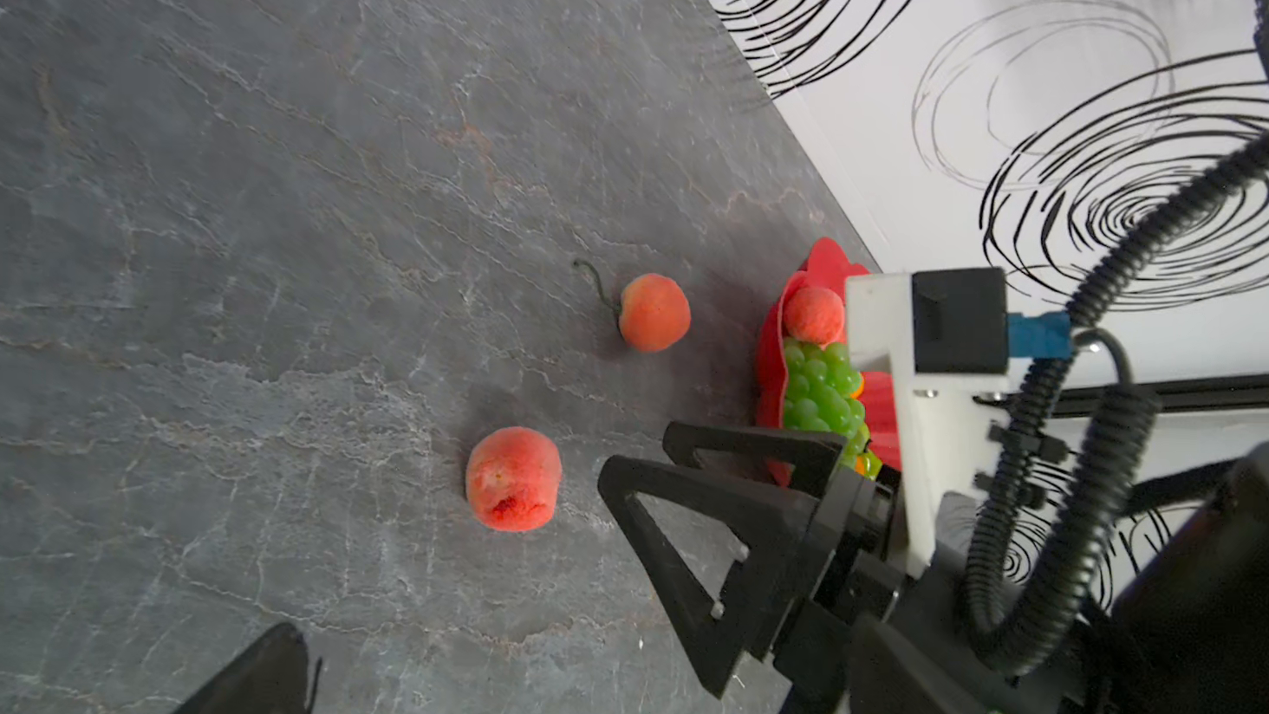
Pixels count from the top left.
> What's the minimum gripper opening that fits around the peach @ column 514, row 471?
Around 0.040 meters across.
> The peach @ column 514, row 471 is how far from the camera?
It's 0.241 meters away.
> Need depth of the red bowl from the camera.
0.399 meters or so.
